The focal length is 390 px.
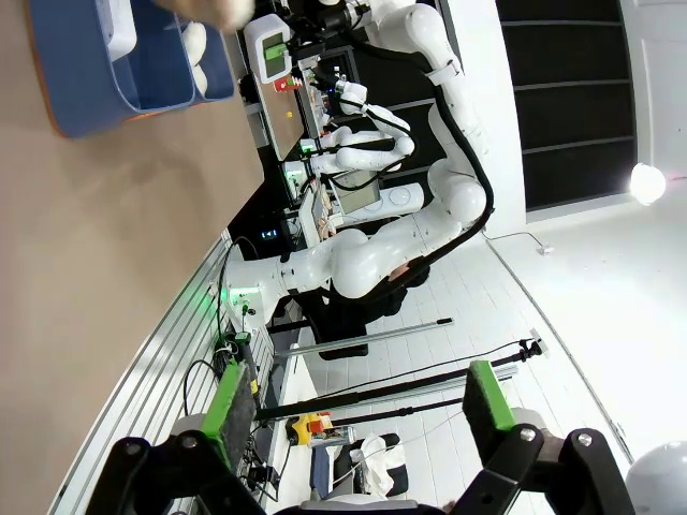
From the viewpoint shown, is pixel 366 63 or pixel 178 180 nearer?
pixel 178 180

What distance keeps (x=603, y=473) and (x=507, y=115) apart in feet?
14.511

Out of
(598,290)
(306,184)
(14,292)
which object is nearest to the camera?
(14,292)

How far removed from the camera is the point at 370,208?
358.1 cm

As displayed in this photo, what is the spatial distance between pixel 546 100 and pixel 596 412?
3369 mm

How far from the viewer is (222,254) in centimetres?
105.6

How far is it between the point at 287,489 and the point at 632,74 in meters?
5.501

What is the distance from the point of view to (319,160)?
196.6 cm

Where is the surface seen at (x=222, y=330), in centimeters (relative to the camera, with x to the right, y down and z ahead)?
(-29.8, 16.8, 92.5)

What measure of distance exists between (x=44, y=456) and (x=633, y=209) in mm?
5308

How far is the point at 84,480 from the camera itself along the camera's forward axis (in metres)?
0.379

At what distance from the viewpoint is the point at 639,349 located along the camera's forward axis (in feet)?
7.447

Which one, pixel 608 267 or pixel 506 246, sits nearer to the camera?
pixel 608 267

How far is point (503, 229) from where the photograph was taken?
4.302 meters

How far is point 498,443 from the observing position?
0.099 m

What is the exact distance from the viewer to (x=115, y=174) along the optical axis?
1.335 feet

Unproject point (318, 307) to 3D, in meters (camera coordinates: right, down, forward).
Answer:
(-0.155, 0.279, 2.451)

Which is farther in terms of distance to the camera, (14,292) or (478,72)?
(478,72)

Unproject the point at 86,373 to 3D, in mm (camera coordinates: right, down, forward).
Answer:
(-241, 104, 300)

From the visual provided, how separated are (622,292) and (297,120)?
3045 mm

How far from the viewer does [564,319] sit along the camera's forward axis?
9.279ft

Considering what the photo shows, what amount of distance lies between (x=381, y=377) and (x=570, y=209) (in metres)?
3.189

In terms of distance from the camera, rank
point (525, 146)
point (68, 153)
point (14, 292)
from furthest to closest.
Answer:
1. point (525, 146)
2. point (68, 153)
3. point (14, 292)
